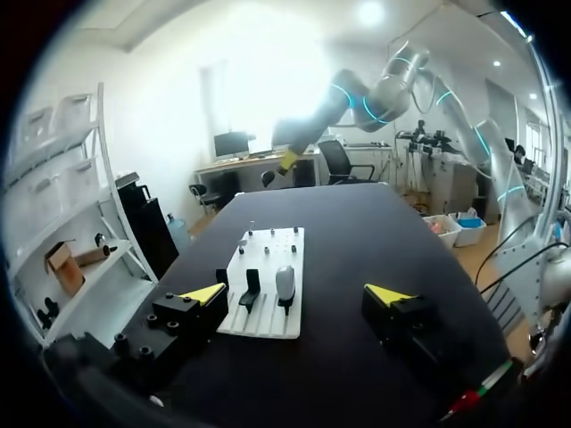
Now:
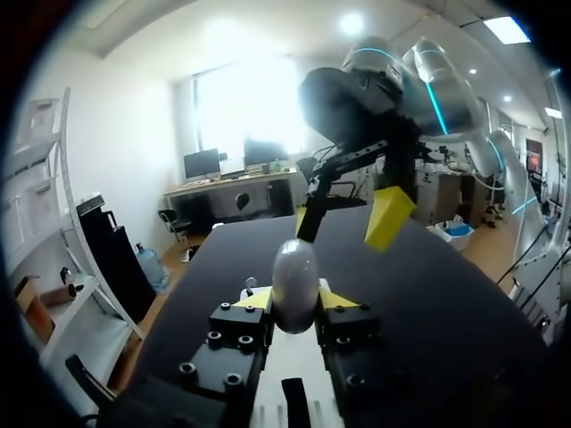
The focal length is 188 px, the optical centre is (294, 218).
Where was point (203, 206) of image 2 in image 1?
[232, 182]
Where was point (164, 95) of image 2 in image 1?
[193, 81]
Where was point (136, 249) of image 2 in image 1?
[167, 218]
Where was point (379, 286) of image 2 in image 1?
[340, 237]
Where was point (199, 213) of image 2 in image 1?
[228, 189]
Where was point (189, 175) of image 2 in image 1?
[219, 153]
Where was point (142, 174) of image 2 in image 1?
[174, 153]
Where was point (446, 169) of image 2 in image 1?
[462, 160]
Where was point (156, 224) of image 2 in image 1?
[187, 197]
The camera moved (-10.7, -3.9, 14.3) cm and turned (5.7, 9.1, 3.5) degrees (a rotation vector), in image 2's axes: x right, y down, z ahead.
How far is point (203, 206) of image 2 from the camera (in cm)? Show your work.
Same point in image 1: (232, 182)
Lens distortion: too large to triangulate
Estimated depth ≈ 244.8 cm
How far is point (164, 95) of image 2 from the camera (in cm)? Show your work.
Same point in image 1: (193, 81)
Lens distortion: too large to triangulate
Estimated depth ≈ 187.4 cm
